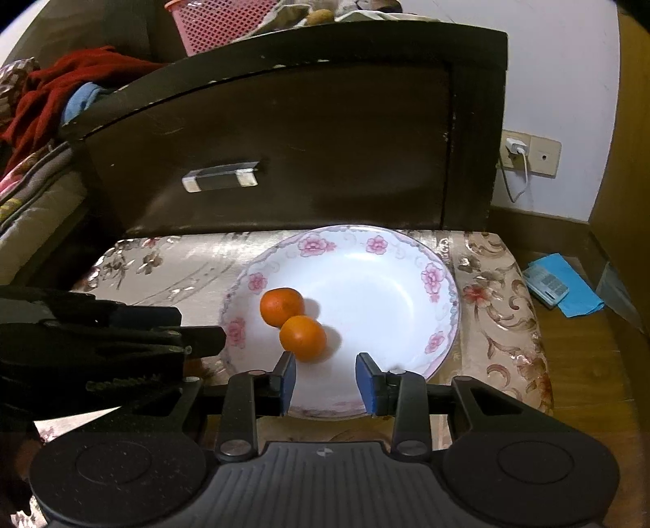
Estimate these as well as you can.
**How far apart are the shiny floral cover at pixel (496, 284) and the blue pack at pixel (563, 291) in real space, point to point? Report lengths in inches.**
20 in or so.

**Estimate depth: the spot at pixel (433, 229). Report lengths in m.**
The spot at pixel (433, 229) sits about 0.29 m away.

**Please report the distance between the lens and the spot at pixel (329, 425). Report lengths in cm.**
About 19 cm.

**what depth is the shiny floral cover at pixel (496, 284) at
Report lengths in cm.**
24 cm or so.

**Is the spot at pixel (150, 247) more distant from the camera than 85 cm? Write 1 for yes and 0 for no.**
0

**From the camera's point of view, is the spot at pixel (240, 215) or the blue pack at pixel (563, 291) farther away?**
The blue pack at pixel (563, 291) is further away.

